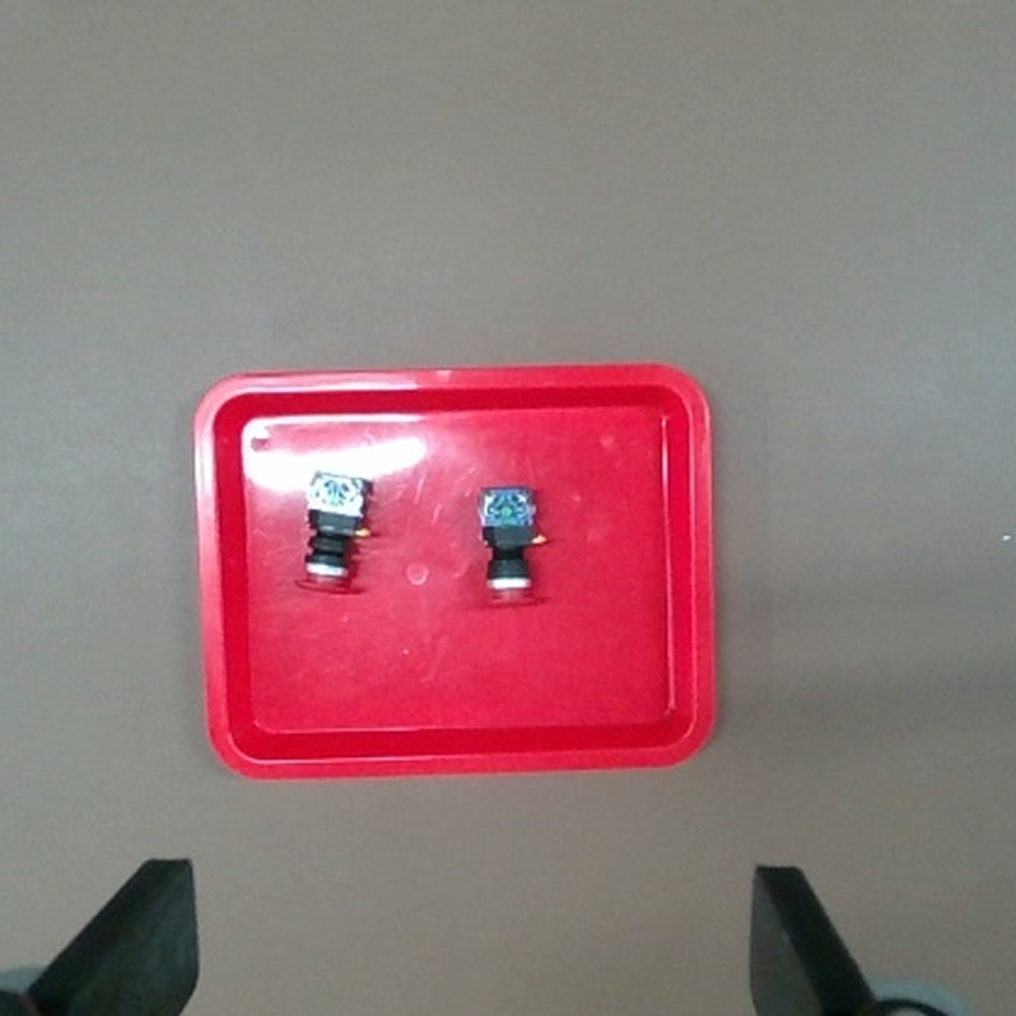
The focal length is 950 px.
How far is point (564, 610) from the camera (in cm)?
64.7
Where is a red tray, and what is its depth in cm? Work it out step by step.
Position in the image: (410, 671)
Opposite edges: (201, 577), (710, 564)
Span in the image = sqrt((710 - 201)^2 + (577 - 564)^2) = 509 px
Real span: about 33.2 cm
Distance = focal length * real span / span in the image = 950 * 33.2 / 509 = 62.0 cm
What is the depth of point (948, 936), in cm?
67.2
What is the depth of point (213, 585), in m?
0.613
